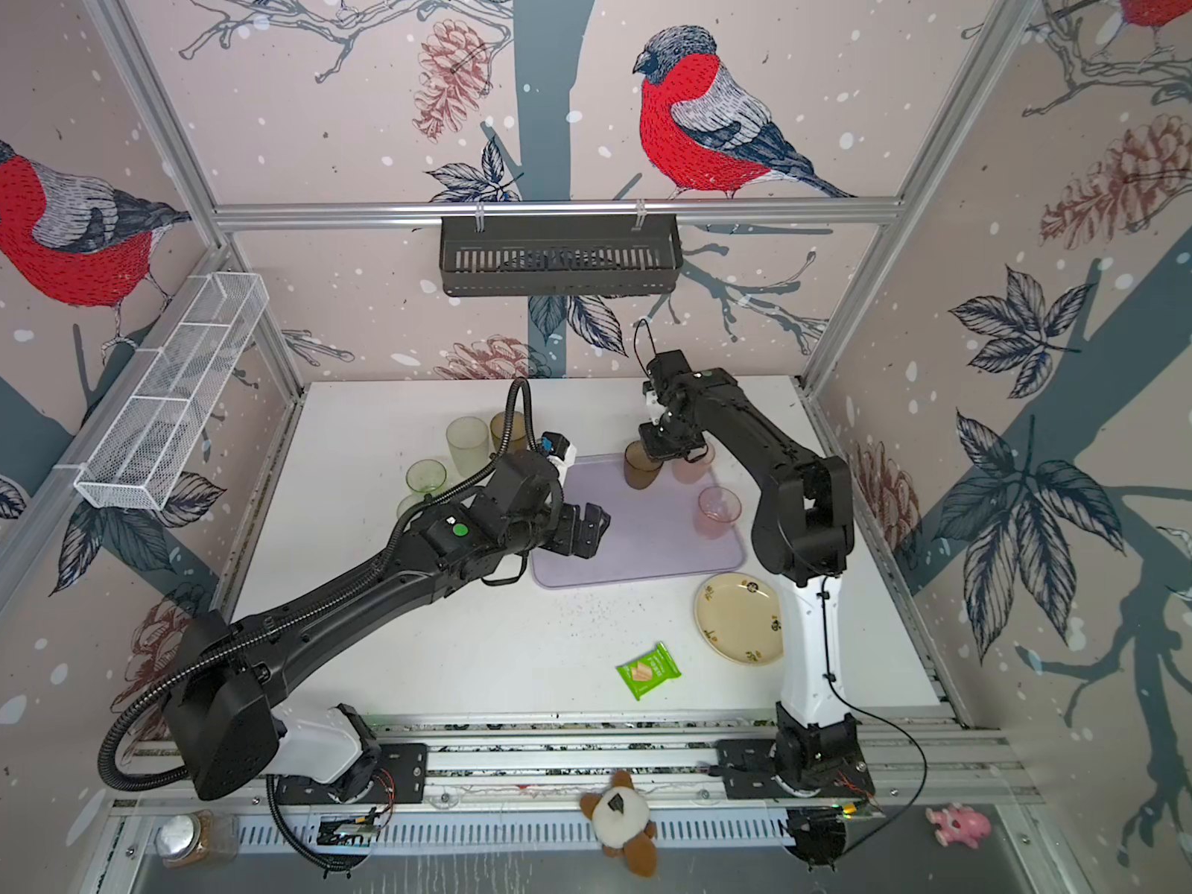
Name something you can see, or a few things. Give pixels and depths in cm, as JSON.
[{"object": "pink smooth glass", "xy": [711, 520], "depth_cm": 92.2}, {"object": "black corrugated cable hose", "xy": [492, 463], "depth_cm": 58.6}, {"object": "cream patterned plate", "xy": [737, 615], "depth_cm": 87.3}, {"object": "lilac plastic tray", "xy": [652, 531], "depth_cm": 98.5}]
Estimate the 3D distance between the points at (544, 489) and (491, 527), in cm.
7.0
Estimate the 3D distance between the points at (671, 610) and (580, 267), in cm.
65.1
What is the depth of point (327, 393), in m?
1.232
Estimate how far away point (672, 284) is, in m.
0.918
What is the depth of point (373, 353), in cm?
120.4
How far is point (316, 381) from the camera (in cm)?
124.1
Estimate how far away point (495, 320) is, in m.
1.151
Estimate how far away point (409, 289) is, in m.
1.091
